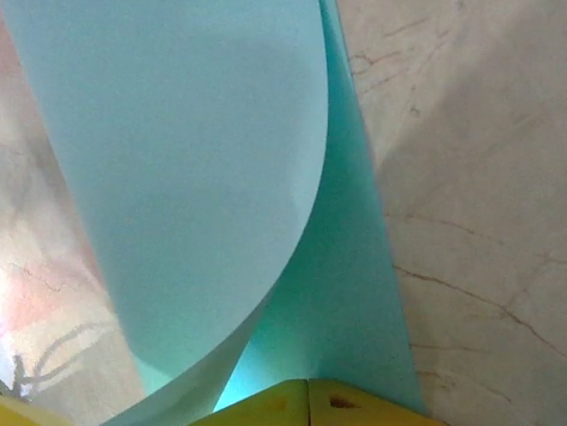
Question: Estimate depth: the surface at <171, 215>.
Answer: ~0.105 m

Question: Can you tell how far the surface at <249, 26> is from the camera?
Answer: ~0.071 m

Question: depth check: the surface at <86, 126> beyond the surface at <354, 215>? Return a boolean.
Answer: True

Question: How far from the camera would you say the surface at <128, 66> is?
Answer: ~0.098 m

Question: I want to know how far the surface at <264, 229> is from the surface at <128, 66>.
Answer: ~0.046 m

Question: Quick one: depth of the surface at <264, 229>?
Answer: ~0.084 m

